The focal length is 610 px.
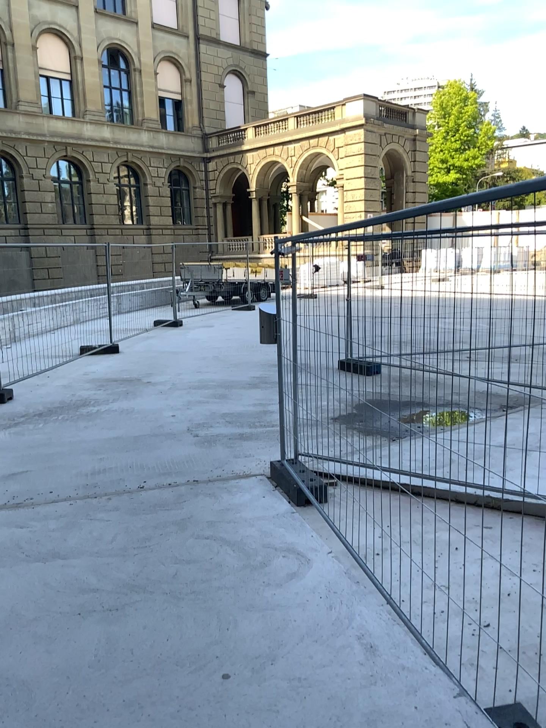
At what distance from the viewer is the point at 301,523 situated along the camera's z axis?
3.88 m

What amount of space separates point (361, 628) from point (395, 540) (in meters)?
1.33

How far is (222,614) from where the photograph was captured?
2.66m

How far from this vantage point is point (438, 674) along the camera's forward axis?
7.31 feet

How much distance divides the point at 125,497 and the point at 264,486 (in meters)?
1.06

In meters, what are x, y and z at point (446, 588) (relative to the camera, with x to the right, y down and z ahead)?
(0.93, 1.23, 3.21)

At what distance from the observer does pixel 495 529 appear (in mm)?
3748

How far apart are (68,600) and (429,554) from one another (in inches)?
79.4

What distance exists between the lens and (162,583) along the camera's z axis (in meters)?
3.02

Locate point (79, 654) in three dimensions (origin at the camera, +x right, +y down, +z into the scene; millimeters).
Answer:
(-760, 1179, 2393)

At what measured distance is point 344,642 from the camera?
7.86 ft

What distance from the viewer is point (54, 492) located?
4.65m

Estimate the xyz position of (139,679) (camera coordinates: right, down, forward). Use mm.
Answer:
(-483, 1179, 2205)

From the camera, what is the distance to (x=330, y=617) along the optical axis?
260 centimetres

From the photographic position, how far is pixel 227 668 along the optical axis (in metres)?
2.25
